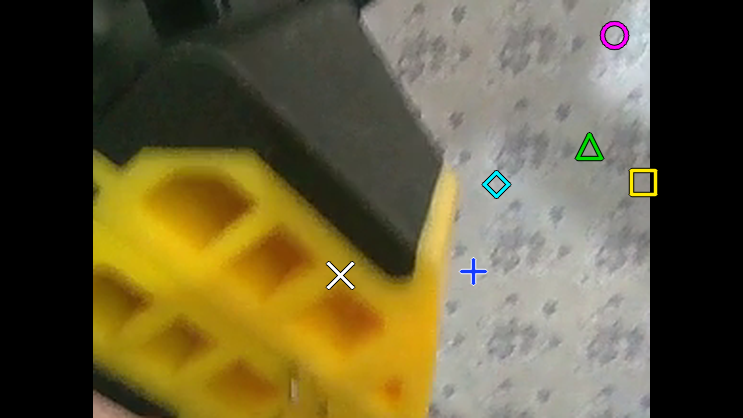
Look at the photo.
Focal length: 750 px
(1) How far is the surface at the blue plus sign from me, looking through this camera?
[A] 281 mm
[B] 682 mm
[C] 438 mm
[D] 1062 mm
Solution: [B] 682 mm
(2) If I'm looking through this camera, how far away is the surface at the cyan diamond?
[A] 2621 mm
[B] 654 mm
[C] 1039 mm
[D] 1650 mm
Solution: [B] 654 mm
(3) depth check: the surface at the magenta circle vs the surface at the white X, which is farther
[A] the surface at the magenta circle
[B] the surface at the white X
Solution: [A] the surface at the magenta circle
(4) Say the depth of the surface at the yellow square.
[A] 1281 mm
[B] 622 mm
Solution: [B] 622 mm
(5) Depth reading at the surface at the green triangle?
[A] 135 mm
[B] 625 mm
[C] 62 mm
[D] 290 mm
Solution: [B] 625 mm
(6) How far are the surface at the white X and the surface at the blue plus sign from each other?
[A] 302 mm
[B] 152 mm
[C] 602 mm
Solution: [C] 602 mm
